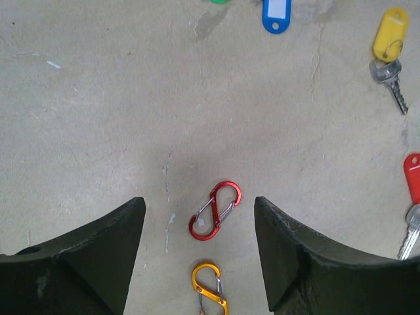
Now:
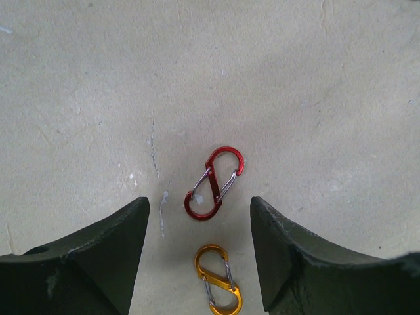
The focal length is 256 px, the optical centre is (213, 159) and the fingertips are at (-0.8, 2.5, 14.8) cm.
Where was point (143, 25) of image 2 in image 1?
[171, 75]
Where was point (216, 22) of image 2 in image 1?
[230, 80]
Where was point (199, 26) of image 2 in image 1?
[216, 82]
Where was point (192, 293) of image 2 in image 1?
[185, 303]
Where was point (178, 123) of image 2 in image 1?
[191, 158]
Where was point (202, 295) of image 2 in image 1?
[194, 306]
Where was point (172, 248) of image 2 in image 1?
[173, 262]
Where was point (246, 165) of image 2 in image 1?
[242, 197]
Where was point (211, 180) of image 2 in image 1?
[213, 207]
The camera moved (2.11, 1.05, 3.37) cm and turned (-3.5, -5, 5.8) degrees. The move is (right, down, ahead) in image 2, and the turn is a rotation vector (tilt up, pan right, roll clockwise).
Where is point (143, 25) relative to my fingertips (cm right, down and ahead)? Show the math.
In image 1: (171, 75)
Lens distortion: small
Without the rotation = (171, 75) rotated by (3.5, 5, -5.8) degrees = (184, 62)
Shift in x = 184 - 143 = 41 px
Pixels from centre = 184 - 213 = -29 px
Depth = (focal length * move right - pixels from centre * move ahead) / shift = (256 * 2.11 - (-29) * 3.37) / 41 = (540.16 - (-97.73)) / 41 = 637.89 / 41 = 15.6 cm
Right of the camera = (x - centre x) * depth / focal length = (143 - 213) * 15.6 / 256 = -4.3 cm
Down from the camera = (y - centre y) * depth / focal length = (25 - 159) * 15.6 / 256 = -8.2 cm
Offset = (right, down, depth) - fingertips = (-4.3, -8.2, 15.6) - (-0.8, 2.5, 14.8) = (-3.5, -10.7, 0.8) cm
Would the fingertips close on that exact spot? no
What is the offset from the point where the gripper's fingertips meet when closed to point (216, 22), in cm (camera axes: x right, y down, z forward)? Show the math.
In image 1: (230, 80)
Lens distortion: small
Without the rotation = (230, 80) rotated by (3.5, 5, -5.8) degrees = (244, 59)
Shift in y = 59 - 22 = 37 px
Pixels from centre = 59 - 159 = -100 px
Depth = (focal length * move down - pixels from centre * move ahead) / shift = (256 * 1.05 - (-100) * 3.37) / 37 = (268.8 - (-337)) / 37 = 605.8 / 37 = 16.4 cm
Right of the camera = (x - centre x) * depth / focal length = (216 - 213) * 16.4 / 256 = 0.2 cm
Down from the camera = (y - centre y) * depth / focal length = (22 - 159) * 16.4 / 256 = -8.8 cm
Offset = (right, down, depth) - fingertips = (0.2, -8.8, 16.4) - (-0.8, 2.5, 14.8) = (1.0, -11.3, 1.6) cm
Would the fingertips close on that exact spot? no
